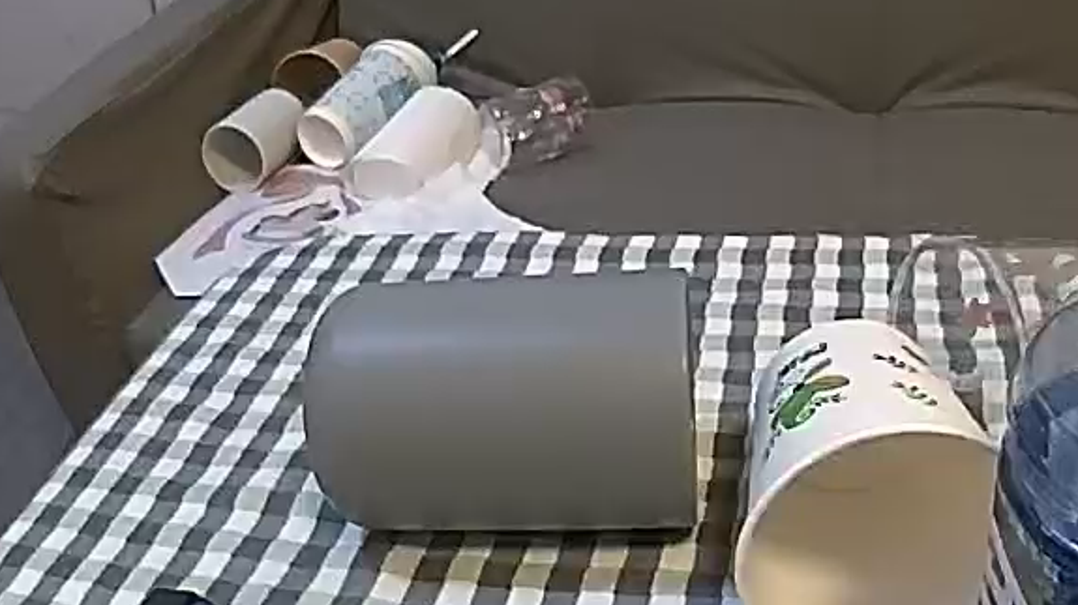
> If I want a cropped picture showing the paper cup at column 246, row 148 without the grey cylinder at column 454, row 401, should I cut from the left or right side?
right
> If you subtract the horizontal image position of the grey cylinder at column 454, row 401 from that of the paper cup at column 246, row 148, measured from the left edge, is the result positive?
no
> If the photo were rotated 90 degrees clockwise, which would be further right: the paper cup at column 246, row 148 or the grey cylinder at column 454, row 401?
the paper cup
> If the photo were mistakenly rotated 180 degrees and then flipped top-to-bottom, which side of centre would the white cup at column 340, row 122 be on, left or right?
right
